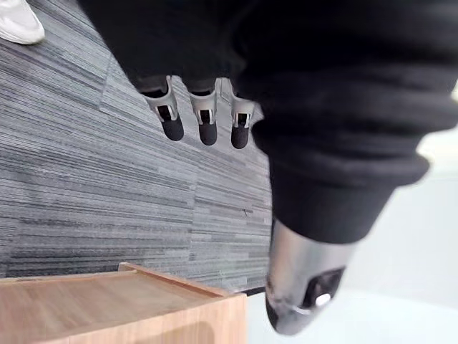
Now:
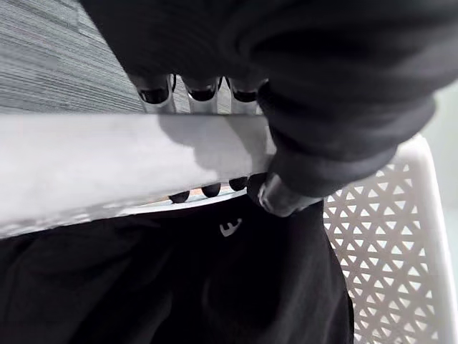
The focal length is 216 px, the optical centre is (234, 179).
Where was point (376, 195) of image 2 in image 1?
out of view
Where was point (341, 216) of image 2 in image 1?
out of view
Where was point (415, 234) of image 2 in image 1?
out of view
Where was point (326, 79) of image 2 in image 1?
on the gripper
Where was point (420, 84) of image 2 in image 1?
on the gripper
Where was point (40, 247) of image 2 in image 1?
out of view
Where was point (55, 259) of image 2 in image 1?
out of view
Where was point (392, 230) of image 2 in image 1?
out of view
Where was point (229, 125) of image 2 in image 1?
moved
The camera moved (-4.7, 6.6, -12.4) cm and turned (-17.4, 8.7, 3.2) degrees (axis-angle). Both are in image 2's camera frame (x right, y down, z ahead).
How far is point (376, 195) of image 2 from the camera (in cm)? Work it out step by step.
Match in image 1: out of view, so can't triangulate
Depth: about 16.2 cm
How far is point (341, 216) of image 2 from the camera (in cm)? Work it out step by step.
Match in image 1: out of view, so can't triangulate
Depth: about 19.3 cm
